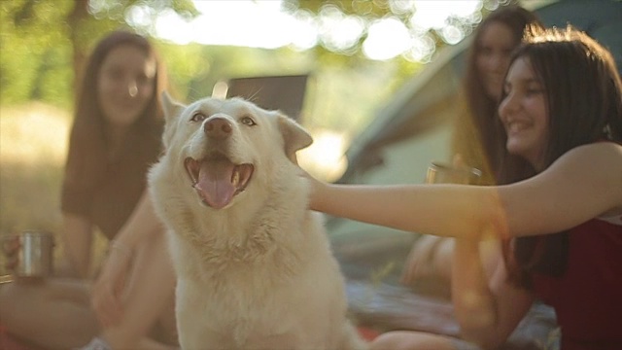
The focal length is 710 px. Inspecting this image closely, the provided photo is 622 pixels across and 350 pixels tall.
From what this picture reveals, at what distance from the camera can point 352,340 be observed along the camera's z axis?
1.70m

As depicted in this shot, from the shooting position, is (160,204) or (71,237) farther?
(71,237)

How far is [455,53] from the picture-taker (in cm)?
196

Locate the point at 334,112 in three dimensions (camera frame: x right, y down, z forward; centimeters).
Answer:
(6, -17, 191)

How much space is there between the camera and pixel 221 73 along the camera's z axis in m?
1.88

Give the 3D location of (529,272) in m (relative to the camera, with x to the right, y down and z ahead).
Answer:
(0.54, 0.24, 1.75)

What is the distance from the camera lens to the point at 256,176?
1.47m

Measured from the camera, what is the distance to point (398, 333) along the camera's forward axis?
189 cm

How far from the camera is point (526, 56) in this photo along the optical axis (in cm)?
169

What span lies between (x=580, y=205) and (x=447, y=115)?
0.64 meters

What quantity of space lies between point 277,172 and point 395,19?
0.68 m

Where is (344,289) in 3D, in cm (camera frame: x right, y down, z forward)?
(8, 28, 176)

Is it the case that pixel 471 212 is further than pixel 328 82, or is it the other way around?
pixel 328 82

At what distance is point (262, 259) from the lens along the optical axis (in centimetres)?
154

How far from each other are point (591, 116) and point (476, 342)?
650mm

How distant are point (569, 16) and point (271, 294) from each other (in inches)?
40.5

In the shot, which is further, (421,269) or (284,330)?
(421,269)

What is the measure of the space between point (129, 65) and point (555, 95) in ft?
3.54

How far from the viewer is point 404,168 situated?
6.74 feet

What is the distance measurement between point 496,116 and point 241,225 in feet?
2.36

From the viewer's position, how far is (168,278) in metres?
1.73
